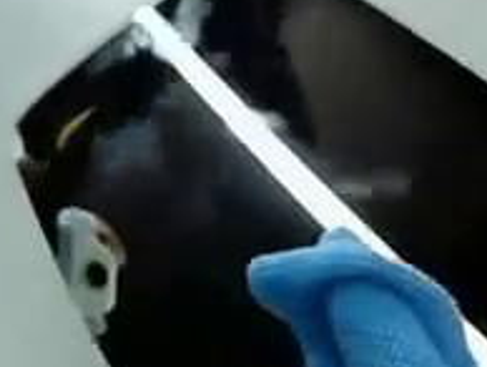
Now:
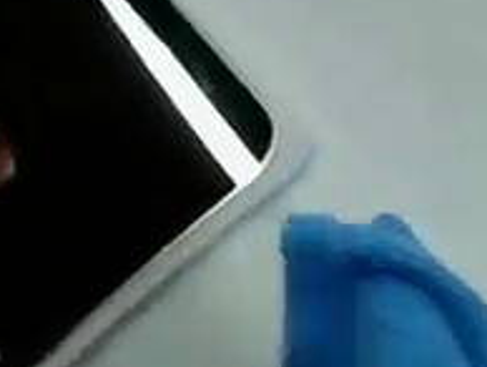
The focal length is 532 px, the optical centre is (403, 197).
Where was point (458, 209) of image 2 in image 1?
out of view
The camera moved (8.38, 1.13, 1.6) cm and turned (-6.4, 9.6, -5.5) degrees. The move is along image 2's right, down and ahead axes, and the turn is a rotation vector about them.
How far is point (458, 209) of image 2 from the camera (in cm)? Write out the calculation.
Same point in image 1: out of view, so can't triangulate
Depth by eye ≈ 14.9 cm
